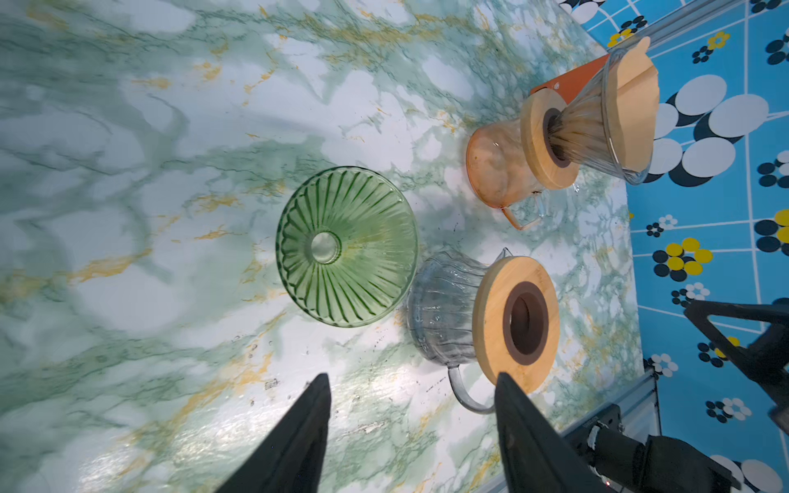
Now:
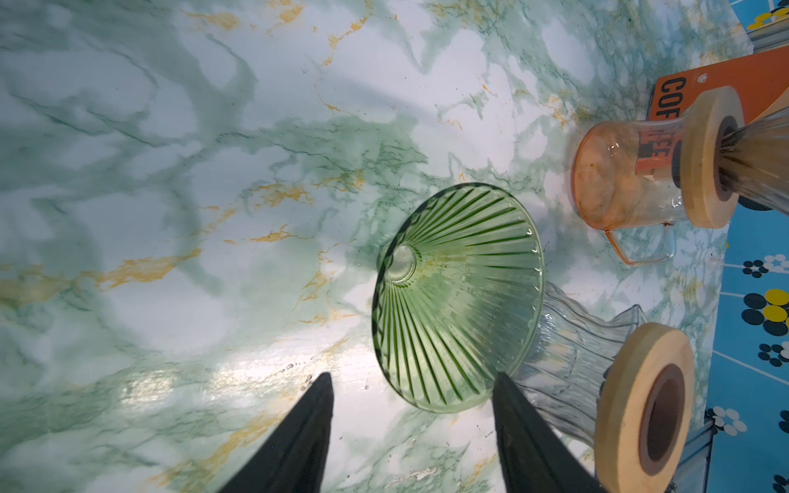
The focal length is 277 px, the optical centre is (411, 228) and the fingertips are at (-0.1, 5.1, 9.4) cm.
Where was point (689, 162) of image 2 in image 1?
[526, 142]
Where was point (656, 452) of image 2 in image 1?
[528, 349]
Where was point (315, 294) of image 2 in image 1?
[253, 278]
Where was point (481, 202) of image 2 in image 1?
[359, 181]
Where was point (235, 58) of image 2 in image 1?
[171, 107]
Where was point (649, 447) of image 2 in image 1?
[515, 342]
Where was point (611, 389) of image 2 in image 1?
[477, 302]
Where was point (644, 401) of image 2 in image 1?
[502, 306]
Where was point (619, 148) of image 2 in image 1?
[507, 144]
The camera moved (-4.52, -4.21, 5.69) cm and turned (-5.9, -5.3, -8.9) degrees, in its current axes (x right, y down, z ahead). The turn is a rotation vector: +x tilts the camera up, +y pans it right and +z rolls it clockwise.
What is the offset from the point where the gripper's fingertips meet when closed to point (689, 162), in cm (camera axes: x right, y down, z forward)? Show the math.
Same point in image 1: (526, 142)
Lens distortion: small
Corrected for the turn = (526, 142) rotated by (5.9, 5.3, 8.9) degrees = (578, 128)
Shift in x = 578 - 689 = -111 px
Pixels from centre = 578 - 411 = 167 px
Depth = (focal length * move right - pixels from centre * move ahead) / shift = (277 * (-4.52) - 167 * 5.69) / (-111) = (-1252.04 - 950.23) / (-111) = -2202.27 / (-111) = 19.8 cm
Right of the camera: about 19.9 cm
Down from the camera: about -4.3 cm
Offset = (right, down, depth) - fingertips = (19.9, -4.3, 19.8) - (-0.1, 5.1, 9.4) = (20.0, -9.4, 10.4) cm
Between the fingers? no
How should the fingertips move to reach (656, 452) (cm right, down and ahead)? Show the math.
Same point in image 1: (528, 349)
Lens distortion: small
Corrected for the turn = (528, 349) rotated by (5.9, 5.3, 8.9) degrees = (535, 339)
Shift in x = 535 - 656 = -121 px
Pixels from centre = 535 - 411 = 124 px
Depth = (focal length * move right - pixels from centre * move ahead) / shift = (277 * (-4.52) - 124 * 5.69) / (-121) = (-1252.04 - 705.56) / (-121) = -1957.6 / (-121) = 16.2 cm
Right of the camera: about 14.3 cm
Down from the camera: about 12.4 cm
Offset = (right, down, depth) - fingertips = (14.3, 12.4, 16.2) - (-0.1, 5.1, 9.4) = (14.4, 7.3, 6.8) cm
Between the fingers? no
